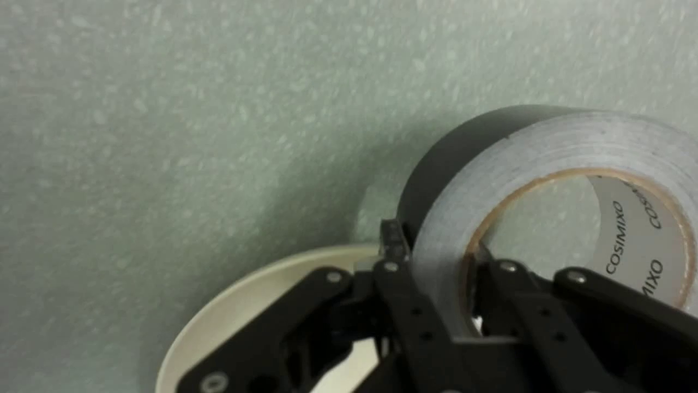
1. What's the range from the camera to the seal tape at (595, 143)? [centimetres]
12.7cm
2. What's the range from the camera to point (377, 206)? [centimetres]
24.2cm
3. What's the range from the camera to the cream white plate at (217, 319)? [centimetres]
24.3cm
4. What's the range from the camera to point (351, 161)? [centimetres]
22.7cm
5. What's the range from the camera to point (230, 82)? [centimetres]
20.2cm
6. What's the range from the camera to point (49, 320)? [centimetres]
25.3cm
